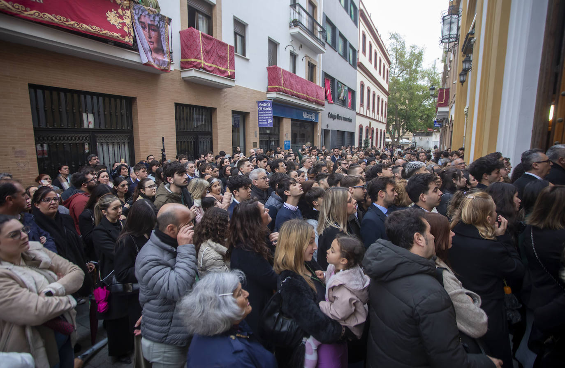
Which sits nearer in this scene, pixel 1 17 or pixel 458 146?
pixel 1 17

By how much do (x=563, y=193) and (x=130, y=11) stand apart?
31.5ft

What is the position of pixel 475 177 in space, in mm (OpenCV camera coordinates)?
(3125, -100, 4770)

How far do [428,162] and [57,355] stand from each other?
34.6 feet

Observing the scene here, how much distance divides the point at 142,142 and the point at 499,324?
31.2 feet

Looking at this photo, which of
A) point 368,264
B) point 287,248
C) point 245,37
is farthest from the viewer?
point 245,37

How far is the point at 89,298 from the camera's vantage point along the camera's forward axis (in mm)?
3633

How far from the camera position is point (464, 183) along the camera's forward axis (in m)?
4.76

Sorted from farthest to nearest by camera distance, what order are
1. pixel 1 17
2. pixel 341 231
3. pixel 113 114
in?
1. pixel 113 114
2. pixel 1 17
3. pixel 341 231

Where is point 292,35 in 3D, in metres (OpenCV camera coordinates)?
(0.56, -8.61, 17.09)

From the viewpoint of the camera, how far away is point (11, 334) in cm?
186

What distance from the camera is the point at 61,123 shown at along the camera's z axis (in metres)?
7.46

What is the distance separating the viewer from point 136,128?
9.18 m

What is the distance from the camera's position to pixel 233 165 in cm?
962

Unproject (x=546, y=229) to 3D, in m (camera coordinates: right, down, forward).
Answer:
(2.09, 0.36, 2.32)

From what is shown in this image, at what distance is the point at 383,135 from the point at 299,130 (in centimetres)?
2821

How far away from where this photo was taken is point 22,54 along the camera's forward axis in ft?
21.3

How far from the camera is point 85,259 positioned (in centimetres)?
379

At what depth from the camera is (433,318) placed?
1590 millimetres

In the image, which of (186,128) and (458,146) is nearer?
(186,128)

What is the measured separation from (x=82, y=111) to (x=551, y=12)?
10667mm

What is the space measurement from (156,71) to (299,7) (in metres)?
11.6

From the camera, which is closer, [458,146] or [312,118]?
[458,146]
